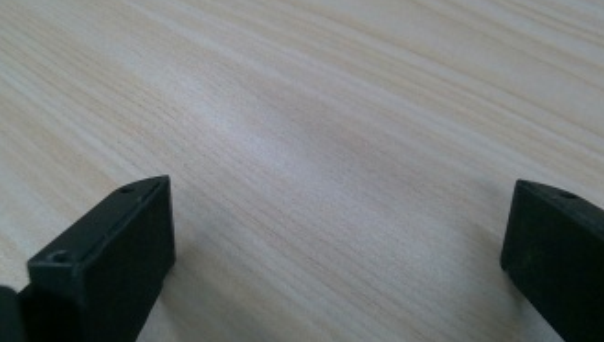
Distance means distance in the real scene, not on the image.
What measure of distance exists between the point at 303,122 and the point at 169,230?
0.182 ft

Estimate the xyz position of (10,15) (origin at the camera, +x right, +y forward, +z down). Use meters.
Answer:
(-0.107, 0.144, -0.057)

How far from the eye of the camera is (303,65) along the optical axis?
5.23 inches

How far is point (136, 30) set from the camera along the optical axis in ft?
0.461

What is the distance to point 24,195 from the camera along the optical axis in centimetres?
11.1

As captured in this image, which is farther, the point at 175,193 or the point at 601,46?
the point at 601,46

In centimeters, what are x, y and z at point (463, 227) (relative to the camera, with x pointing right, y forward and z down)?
(4.3, 10.6, 1.5)

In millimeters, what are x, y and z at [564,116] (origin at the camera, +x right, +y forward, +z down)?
(81, 123, -17)

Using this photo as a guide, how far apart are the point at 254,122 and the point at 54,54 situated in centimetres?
7.6

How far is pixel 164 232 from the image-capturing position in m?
0.079

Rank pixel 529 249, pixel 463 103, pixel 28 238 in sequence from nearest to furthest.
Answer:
1. pixel 529 249
2. pixel 28 238
3. pixel 463 103

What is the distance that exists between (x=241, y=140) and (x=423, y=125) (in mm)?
55

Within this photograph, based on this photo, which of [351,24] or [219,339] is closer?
[219,339]

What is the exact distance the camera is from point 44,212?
0.108 meters

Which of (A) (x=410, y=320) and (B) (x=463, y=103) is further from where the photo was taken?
(B) (x=463, y=103)

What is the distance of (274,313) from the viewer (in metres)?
0.096

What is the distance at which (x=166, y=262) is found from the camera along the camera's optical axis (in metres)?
0.086

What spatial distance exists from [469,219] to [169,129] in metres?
0.090

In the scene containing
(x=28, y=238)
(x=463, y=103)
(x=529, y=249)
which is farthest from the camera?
(x=463, y=103)

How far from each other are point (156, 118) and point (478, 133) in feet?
0.322

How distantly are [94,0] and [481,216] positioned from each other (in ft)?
0.501

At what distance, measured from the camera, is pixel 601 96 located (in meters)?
0.127

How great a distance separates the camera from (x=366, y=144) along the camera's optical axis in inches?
4.67
